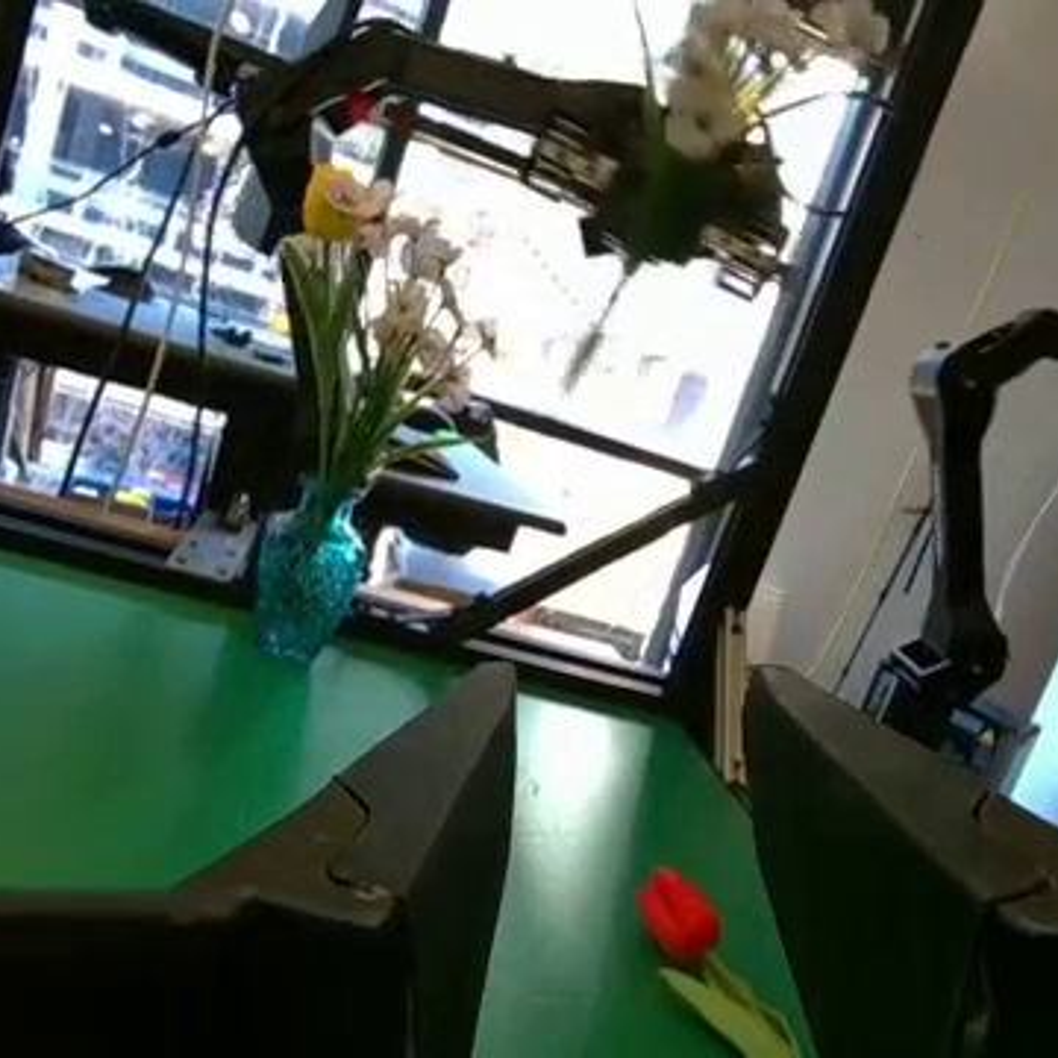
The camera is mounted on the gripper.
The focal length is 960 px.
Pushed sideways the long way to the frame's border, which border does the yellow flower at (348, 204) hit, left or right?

right

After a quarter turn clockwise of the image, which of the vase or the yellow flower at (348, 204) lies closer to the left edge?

the vase

